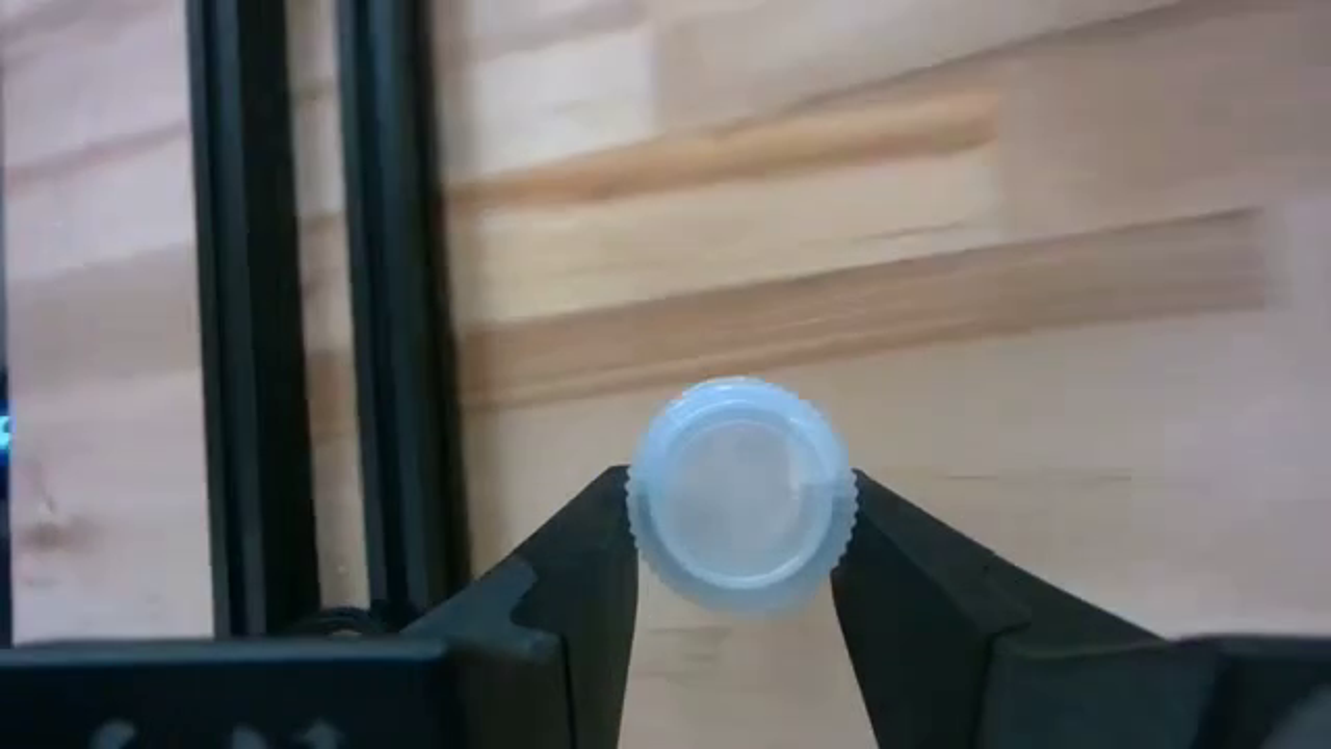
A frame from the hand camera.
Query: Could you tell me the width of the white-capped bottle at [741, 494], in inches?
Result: Approximately 1.1in
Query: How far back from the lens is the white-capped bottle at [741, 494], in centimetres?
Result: Approximately 8.3cm
